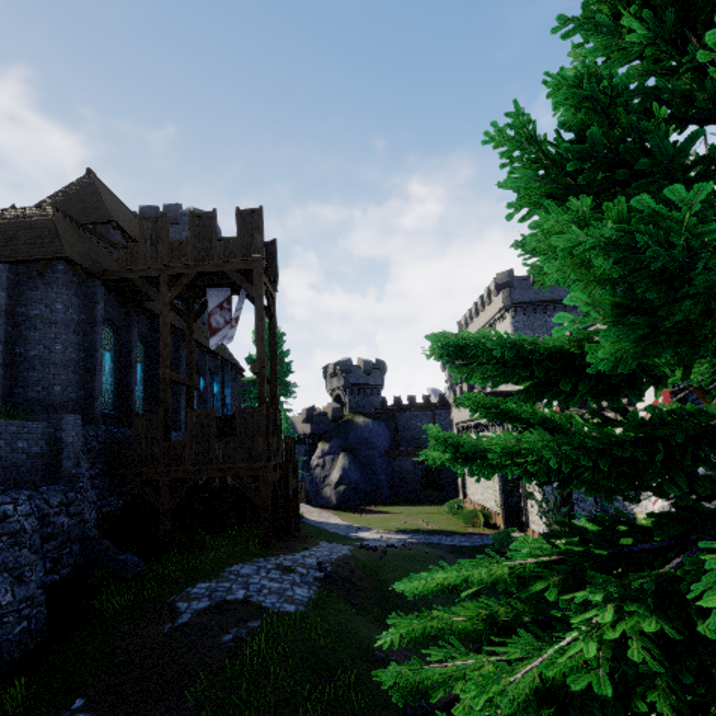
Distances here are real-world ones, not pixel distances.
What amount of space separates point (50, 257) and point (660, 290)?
19017 mm

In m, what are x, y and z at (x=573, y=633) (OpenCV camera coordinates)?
(1.14, 1.48, 2.62)

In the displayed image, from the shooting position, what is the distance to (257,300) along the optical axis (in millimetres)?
18785

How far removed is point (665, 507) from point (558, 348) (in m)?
17.4

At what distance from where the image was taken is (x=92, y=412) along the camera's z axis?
58.7ft

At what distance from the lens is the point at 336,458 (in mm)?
55460

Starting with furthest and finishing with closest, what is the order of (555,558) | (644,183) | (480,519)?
(480,519), (555,558), (644,183)

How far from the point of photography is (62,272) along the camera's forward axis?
17.1 meters

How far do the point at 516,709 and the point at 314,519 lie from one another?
143 feet

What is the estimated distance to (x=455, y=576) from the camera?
343cm

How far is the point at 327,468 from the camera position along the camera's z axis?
55.3 metres

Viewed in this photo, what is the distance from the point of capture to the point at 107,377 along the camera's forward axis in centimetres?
1994

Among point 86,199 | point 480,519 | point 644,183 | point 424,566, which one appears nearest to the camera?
point 644,183

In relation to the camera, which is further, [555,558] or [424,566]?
[424,566]

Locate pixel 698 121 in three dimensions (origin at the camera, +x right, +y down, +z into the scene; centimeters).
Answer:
(254, -176, 390)

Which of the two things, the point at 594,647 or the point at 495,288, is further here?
the point at 495,288

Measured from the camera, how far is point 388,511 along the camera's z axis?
154ft

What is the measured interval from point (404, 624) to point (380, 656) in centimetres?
845

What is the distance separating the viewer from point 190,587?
12.7 metres

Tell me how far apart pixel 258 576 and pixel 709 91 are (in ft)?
45.6

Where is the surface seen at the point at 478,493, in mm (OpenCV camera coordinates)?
(10583, 12167, 43372)

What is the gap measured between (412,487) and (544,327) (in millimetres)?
22665

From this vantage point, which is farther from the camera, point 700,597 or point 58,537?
point 58,537
